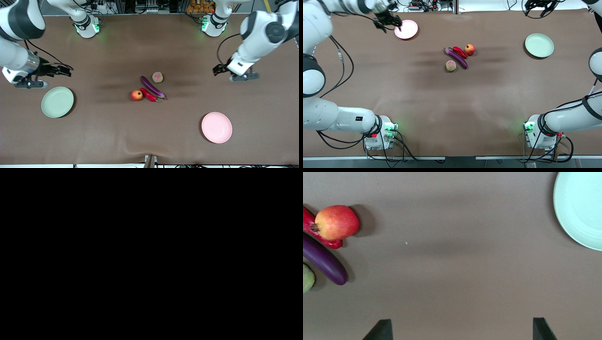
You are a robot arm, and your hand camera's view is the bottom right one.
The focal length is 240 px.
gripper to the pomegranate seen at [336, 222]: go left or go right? left
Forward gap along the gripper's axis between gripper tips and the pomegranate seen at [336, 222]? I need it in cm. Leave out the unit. 31.2
